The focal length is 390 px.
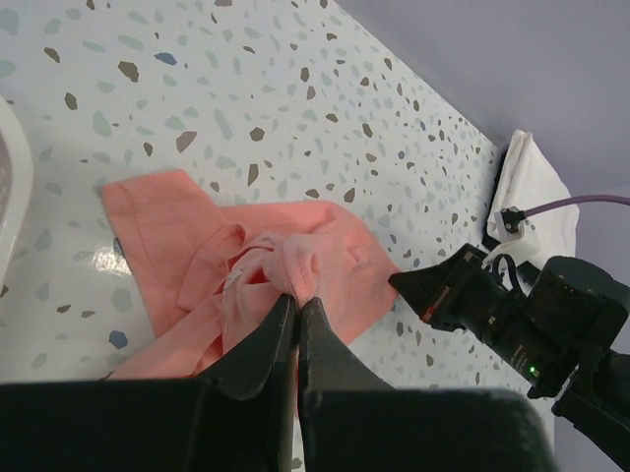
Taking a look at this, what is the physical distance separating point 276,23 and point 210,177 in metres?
0.213

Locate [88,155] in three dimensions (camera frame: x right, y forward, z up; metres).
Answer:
(-0.188, 0.307, 0.067)

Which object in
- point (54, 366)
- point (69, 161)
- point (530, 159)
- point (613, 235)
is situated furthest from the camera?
point (613, 235)

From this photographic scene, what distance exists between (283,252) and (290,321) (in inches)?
1.23

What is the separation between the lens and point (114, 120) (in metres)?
0.323

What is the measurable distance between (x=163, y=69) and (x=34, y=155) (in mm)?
136

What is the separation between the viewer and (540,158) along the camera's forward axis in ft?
2.287

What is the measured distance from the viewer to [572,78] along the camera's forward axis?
588 mm

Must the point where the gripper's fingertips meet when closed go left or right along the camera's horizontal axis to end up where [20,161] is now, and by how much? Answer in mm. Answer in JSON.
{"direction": "left", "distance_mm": 159}

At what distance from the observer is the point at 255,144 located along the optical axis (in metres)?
0.406

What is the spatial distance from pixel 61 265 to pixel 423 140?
1.647ft

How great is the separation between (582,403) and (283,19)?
49.1cm

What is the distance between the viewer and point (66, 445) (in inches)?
1.18

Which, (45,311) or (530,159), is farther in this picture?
(530,159)

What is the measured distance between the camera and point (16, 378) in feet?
0.862

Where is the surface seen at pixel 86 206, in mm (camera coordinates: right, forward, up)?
(-187, 302, 26)

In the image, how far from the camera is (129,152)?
12.86 inches

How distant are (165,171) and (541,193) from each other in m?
0.643

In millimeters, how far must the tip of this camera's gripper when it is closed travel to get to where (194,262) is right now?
223

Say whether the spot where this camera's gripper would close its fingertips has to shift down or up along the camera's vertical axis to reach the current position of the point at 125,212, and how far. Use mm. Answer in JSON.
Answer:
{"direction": "up", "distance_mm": 46}

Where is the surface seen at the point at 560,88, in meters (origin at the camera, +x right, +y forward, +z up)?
(0.385, 0.611, 0.242)

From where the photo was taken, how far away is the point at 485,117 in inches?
27.79

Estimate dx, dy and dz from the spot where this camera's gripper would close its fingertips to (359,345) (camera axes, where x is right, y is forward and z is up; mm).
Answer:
(54, 315, -104)

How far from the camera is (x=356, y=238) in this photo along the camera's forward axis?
0.471 meters

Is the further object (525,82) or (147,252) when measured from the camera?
(525,82)

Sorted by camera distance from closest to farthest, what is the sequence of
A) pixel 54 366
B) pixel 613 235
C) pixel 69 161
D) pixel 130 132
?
pixel 54 366, pixel 69 161, pixel 130 132, pixel 613 235

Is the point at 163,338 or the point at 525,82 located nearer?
the point at 163,338
